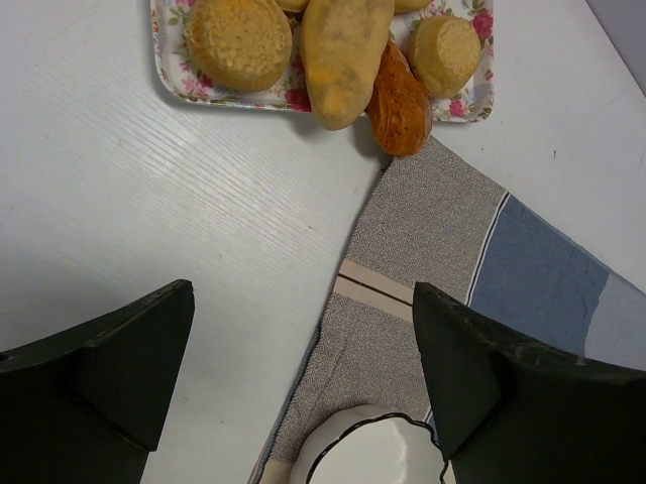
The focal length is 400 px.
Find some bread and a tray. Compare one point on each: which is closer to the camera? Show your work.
Bread: pixel (238, 40), depth ≈ 24.5 cm
Tray: pixel (469, 106), depth ≈ 37.7 cm
Depths: 24.5 < 37.7
Answer: bread
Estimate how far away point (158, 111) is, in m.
0.27
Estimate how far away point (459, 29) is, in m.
0.32
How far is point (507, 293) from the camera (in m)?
0.41
